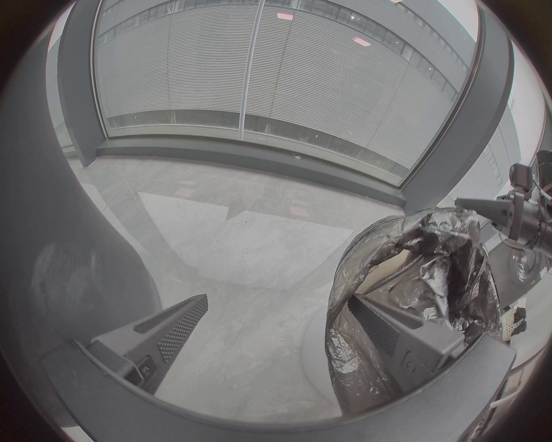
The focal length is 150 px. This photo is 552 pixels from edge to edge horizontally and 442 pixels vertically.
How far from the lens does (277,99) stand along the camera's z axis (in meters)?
0.376

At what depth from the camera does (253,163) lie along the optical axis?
1.516 feet

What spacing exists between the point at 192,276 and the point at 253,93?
51.0 cm

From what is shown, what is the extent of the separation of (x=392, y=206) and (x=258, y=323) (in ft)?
2.206

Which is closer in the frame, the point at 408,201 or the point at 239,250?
the point at 239,250

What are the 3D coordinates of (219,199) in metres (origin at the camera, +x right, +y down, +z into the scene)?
(-0.146, -0.058, 0.373)

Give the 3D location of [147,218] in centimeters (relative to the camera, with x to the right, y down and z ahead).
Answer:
(-30.9, -0.8, 29.2)

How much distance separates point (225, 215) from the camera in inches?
13.71

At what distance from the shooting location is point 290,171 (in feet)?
1.571

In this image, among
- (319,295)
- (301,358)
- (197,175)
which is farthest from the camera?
(197,175)

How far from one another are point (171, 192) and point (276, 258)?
32.9cm

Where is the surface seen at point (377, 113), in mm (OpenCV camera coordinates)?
(336, -358, 364)

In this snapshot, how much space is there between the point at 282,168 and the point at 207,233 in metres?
0.311

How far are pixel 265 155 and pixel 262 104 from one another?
16.5cm

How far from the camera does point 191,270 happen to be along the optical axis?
25.3cm

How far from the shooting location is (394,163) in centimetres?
48.9

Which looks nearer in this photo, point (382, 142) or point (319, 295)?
point (319, 295)

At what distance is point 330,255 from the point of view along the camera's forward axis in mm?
339

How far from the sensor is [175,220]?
308 mm

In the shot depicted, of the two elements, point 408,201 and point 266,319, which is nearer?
point 266,319

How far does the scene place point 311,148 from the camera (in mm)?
494

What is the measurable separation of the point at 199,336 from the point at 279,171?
476 mm

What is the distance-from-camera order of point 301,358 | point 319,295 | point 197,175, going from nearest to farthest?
point 301,358
point 319,295
point 197,175
